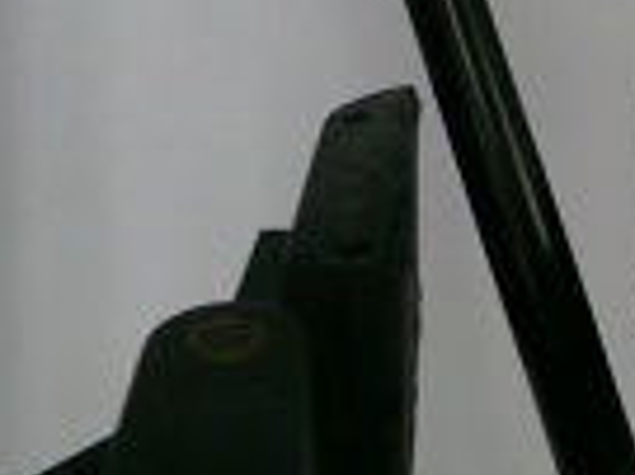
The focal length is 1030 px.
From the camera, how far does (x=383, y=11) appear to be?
0.742 ft

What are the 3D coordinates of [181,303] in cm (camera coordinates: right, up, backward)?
(-2.5, -1.2, -20.2)

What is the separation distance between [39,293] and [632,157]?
14.9 cm

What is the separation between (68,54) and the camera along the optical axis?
0.638ft

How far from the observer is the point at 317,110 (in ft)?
0.71

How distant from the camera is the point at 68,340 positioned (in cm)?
19.2

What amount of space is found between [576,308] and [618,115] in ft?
0.58

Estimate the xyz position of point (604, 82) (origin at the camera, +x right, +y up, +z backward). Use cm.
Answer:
(7.4, 4.0, -25.4)

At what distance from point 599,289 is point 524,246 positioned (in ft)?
0.55

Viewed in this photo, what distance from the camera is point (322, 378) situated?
77mm

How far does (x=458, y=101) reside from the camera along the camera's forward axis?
0.302 ft

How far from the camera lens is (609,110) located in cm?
25.4

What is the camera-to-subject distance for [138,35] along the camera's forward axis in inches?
7.90

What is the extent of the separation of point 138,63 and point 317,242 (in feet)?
0.43

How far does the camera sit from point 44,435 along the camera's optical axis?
0.19 m

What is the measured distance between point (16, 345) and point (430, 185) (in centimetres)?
9.2

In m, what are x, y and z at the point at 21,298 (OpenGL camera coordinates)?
(-0.051, -0.010, -0.189)
